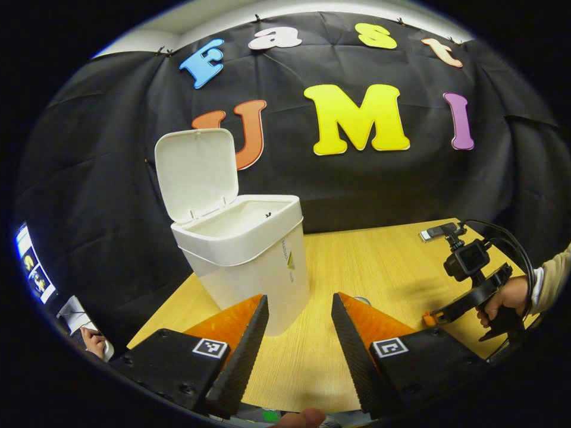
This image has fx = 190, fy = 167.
Is the spot at (260, 186) farther from the camera than the spot at (303, 289)? (Y/N) Y
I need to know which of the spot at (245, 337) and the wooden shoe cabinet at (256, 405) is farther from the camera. no wooden shoe cabinet in this image
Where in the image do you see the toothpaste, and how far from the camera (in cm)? not found
the depth at the white bin? 23.2 centimeters
